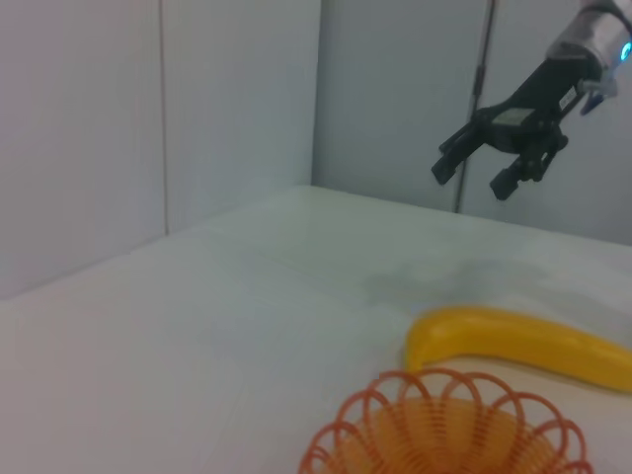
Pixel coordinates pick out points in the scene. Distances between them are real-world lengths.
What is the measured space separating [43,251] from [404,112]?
660 mm

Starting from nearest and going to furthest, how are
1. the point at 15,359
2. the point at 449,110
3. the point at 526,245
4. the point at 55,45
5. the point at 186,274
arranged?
the point at 15,359 → the point at 55,45 → the point at 186,274 → the point at 526,245 → the point at 449,110

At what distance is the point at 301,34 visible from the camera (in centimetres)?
99.4

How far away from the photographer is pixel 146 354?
49.0cm

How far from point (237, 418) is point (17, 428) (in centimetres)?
14.1

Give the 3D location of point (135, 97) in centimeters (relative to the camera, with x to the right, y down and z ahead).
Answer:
(-19.0, -15.6, 66.3)

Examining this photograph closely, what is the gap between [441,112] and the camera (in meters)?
1.011

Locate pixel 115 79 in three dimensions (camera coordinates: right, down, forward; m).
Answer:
(-0.201, -0.166, 0.629)

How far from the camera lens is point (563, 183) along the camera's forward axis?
0.971 metres

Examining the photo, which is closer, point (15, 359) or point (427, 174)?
point (15, 359)

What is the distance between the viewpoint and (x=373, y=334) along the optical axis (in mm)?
548

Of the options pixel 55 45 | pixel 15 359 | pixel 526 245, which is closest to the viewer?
pixel 15 359

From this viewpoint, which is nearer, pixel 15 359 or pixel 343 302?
pixel 15 359

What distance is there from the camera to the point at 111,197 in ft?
2.163

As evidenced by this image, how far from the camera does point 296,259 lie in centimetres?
72.3

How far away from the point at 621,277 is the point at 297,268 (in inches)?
15.74

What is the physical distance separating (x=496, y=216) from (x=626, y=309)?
0.394 meters

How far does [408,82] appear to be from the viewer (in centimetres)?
102.5

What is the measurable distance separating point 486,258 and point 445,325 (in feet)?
1.013

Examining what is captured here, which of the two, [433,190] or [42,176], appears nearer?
[42,176]

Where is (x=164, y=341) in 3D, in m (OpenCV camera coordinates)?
(-0.123, 0.086, 0.511)

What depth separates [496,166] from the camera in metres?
0.994

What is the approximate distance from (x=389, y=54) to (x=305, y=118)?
0.589ft
